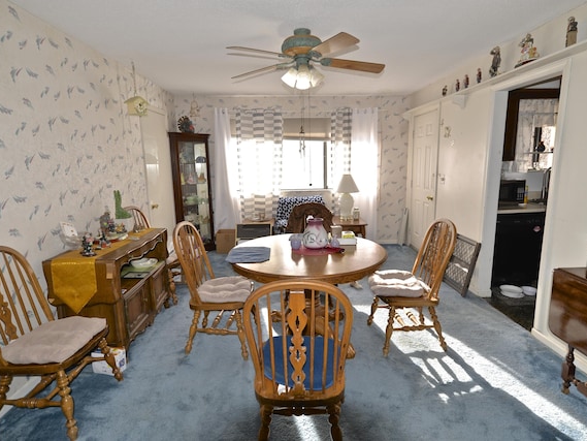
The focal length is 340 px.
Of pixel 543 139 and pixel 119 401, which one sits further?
pixel 543 139

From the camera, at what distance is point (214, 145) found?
5403 mm

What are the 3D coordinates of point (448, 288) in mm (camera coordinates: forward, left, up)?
(3709, -1708, -749)

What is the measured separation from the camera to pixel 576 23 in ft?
7.31

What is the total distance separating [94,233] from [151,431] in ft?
5.94

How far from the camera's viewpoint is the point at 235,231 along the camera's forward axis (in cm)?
514

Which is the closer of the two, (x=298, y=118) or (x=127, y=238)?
(x=127, y=238)

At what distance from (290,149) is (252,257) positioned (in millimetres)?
3459

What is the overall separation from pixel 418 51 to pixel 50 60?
3.03m

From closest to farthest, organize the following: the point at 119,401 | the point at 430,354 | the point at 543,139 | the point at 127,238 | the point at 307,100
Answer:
the point at 119,401 < the point at 430,354 < the point at 127,238 < the point at 543,139 < the point at 307,100

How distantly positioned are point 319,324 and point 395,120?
3.97 meters

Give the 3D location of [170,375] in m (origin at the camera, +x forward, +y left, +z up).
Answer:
(2.32, 0.82, -1.04)

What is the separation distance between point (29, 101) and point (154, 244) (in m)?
1.37

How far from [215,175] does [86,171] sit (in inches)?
101

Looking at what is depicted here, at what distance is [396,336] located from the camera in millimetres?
2740

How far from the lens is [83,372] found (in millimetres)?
2391

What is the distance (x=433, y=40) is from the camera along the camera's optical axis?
114 inches

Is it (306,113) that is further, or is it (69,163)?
(306,113)

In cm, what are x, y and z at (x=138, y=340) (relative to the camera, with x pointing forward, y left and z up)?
(280, 124, -96)

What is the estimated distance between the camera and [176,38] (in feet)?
9.28

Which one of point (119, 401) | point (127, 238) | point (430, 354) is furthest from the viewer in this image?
point (127, 238)

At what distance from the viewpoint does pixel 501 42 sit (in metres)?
3.00

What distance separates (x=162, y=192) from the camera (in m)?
4.59
